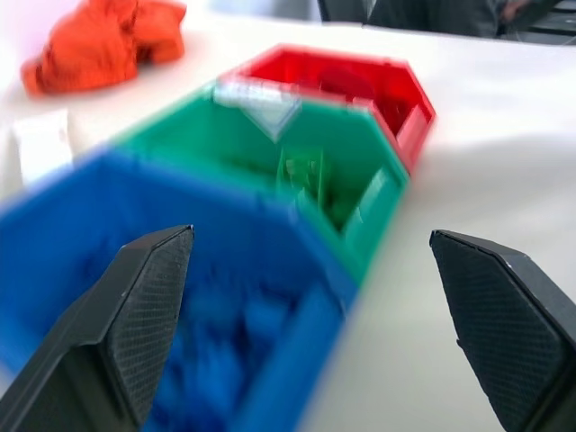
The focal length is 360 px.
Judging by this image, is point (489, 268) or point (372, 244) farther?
point (372, 244)

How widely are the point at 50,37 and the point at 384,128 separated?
490mm

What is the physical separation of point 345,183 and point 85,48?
1.449 ft

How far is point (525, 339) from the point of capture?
6.3cm

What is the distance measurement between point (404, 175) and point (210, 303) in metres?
0.171

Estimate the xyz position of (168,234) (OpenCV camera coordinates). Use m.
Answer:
(-0.030, 0.004, 0.088)

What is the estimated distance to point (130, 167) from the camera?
0.677 ft

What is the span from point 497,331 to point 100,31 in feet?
1.953

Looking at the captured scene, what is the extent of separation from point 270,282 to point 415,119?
212 mm

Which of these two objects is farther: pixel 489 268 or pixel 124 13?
pixel 124 13

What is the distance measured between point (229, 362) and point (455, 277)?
0.131 metres

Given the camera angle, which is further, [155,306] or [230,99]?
[230,99]

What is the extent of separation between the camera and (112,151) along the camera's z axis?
0.216m

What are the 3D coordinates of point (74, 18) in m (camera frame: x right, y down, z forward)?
(-0.307, -0.287, 0.505)

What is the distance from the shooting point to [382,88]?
365mm

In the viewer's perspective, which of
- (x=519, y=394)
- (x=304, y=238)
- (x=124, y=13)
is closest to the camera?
(x=519, y=394)

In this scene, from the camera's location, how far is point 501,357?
70 millimetres

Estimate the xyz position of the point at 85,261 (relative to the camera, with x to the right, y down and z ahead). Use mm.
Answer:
(-126, 28, 220)

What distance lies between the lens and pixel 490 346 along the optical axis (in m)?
0.073

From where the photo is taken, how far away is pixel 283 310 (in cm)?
19.5

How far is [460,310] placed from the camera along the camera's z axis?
0.085 m

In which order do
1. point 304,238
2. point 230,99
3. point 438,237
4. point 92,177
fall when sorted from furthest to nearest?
1. point 230,99
2. point 92,177
3. point 304,238
4. point 438,237

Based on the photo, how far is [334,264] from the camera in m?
0.184
